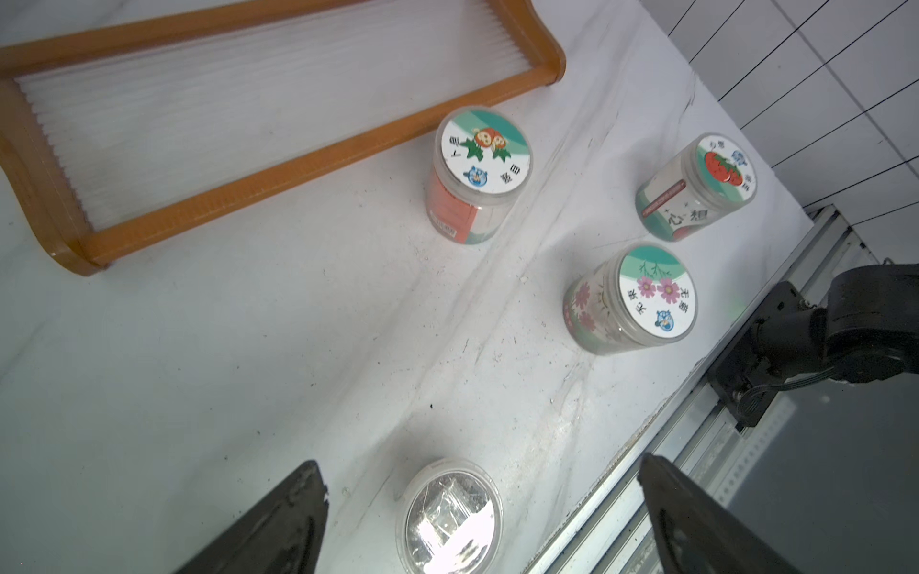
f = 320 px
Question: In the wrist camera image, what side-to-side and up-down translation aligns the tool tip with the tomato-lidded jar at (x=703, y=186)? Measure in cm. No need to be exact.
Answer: Right 23 cm, up 3 cm.

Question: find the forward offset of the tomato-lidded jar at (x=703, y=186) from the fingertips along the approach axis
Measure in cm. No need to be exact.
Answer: 26 cm.

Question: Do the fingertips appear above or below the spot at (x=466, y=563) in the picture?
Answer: Above.

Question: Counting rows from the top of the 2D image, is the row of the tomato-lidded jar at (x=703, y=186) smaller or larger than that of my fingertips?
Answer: Smaller.

